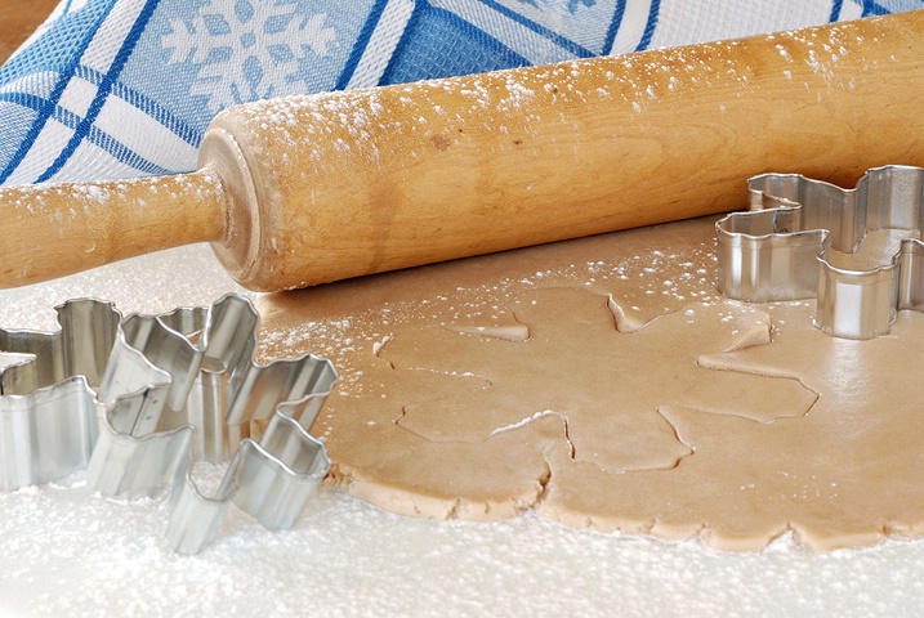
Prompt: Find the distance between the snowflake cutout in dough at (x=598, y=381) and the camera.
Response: 0.447 metres.

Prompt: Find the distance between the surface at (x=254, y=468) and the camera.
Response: 0.393 metres.

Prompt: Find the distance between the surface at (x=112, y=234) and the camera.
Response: 0.463 metres.

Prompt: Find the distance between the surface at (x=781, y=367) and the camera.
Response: 0.454 metres.

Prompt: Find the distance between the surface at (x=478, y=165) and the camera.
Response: 0.497 metres.

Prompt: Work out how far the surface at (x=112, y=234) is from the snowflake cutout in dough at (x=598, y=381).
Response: 0.132 metres.

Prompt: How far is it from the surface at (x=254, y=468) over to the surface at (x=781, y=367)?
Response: 0.143 metres.

